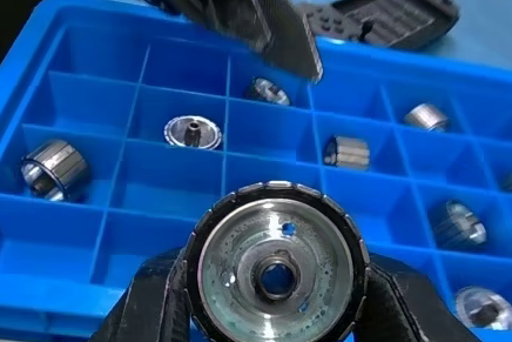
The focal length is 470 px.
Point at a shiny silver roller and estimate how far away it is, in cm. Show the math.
Position in the image: (54, 171)
Edges: (32, 191), (81, 157)
Span in pixels = sqrt((81 - 32)**2 + (191 - 157)**2) = 60 px
Real span ~ 3.0 cm
Depth = focal length * real span / span in pixels = 470 * 3.0 / 60 = 23.5 cm
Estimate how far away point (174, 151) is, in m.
0.25
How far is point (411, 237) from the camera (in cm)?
24.9
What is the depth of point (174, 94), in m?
0.28
